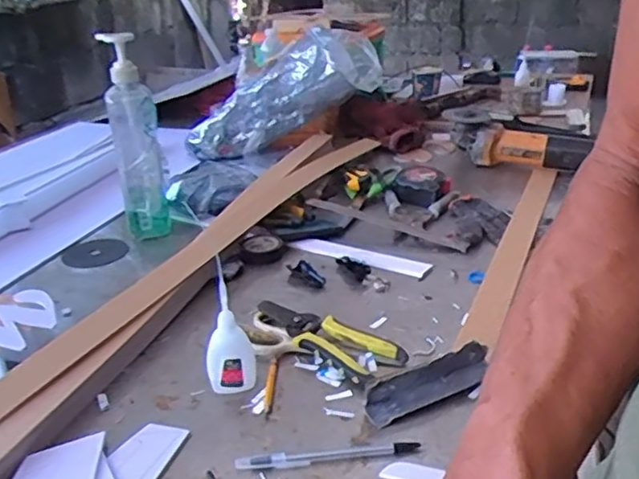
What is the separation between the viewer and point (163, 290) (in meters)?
0.717

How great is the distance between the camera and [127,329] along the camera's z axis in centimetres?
65.7

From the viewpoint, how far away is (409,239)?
0.911m

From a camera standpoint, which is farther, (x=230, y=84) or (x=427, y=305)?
(x=230, y=84)

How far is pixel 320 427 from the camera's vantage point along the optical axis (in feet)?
1.839

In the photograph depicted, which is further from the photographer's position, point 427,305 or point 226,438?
point 427,305

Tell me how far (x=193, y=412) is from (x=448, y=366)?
24.0 centimetres

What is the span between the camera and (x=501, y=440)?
274mm

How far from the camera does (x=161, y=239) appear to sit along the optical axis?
941 millimetres

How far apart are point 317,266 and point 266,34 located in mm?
917

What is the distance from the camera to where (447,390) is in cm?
58.7

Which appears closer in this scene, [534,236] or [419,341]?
[419,341]

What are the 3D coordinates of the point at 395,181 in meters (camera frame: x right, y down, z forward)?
(0.123, -0.095, 1.046)

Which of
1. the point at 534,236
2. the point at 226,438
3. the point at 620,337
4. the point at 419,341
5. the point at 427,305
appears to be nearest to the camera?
the point at 620,337

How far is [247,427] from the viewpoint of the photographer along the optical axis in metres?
0.564

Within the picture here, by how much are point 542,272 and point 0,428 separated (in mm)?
457

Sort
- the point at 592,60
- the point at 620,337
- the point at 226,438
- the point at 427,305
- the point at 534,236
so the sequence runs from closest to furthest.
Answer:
the point at 620,337, the point at 226,438, the point at 427,305, the point at 534,236, the point at 592,60

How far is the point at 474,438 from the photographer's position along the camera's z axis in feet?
0.941

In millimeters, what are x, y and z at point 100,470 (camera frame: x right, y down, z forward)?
(-177, 187, 518)

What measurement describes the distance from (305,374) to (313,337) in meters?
0.039

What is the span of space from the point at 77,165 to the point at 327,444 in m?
0.803

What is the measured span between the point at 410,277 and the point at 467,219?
17.5cm

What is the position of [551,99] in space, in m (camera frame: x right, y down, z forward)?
(0.555, -0.335, 1.534)
